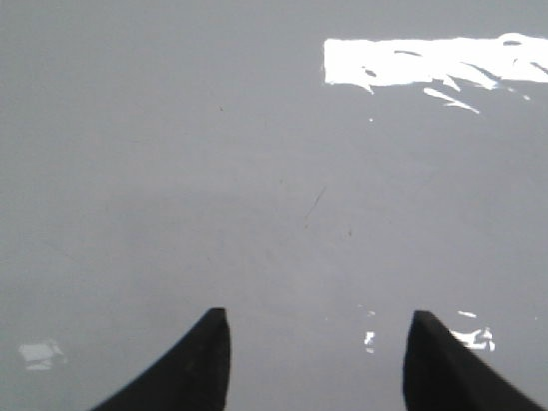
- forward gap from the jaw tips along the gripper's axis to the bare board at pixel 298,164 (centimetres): 11
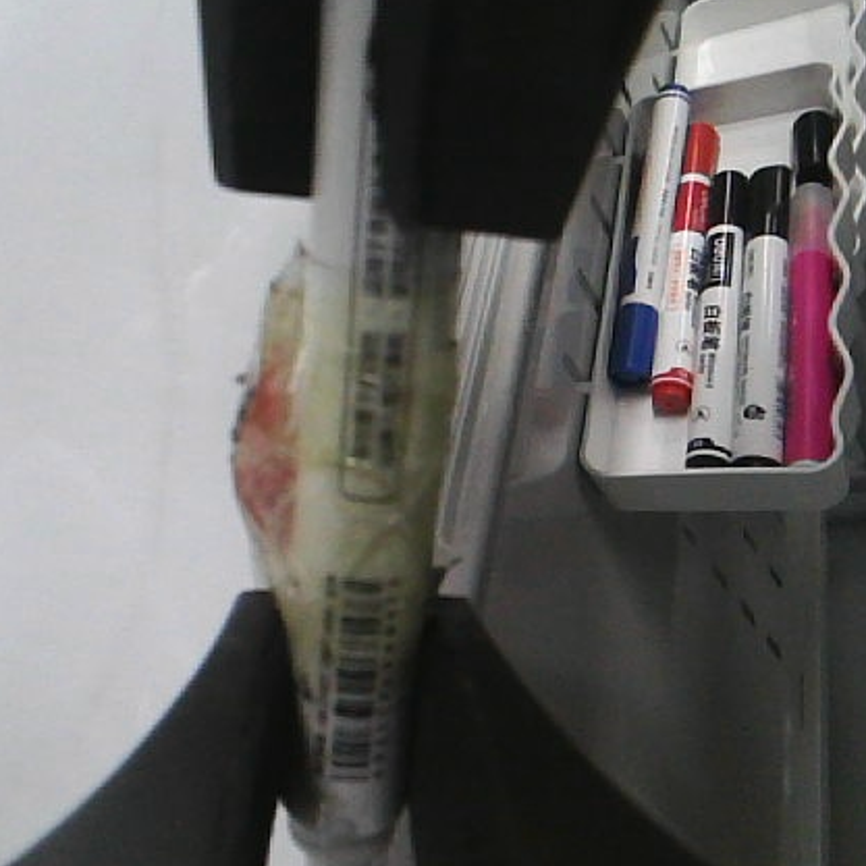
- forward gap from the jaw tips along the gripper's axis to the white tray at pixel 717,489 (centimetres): 21
